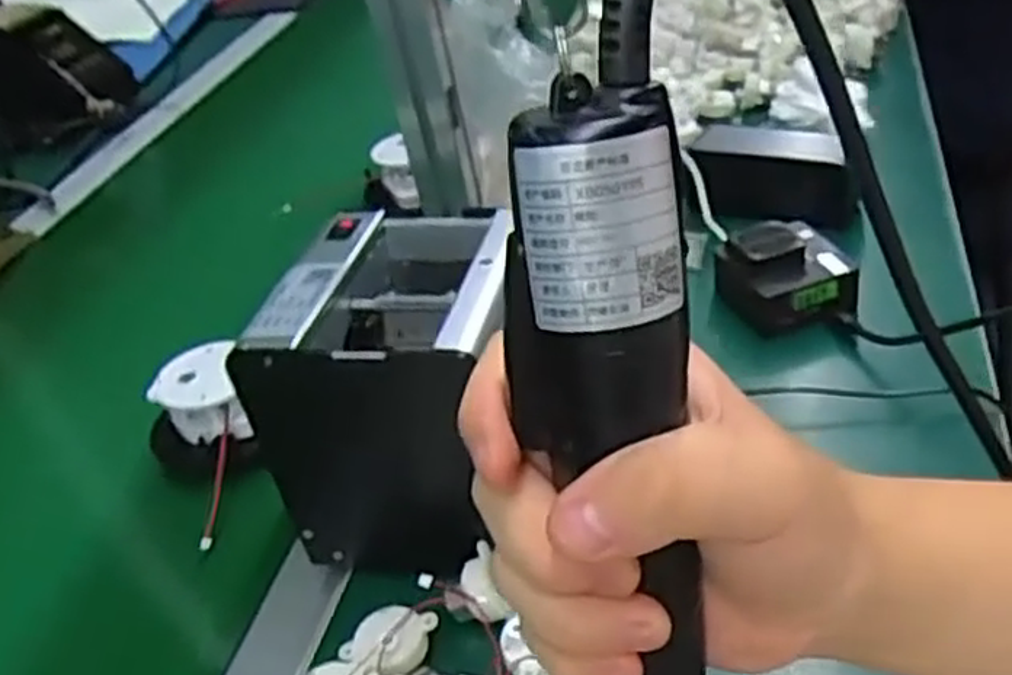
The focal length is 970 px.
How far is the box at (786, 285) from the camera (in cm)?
64.5
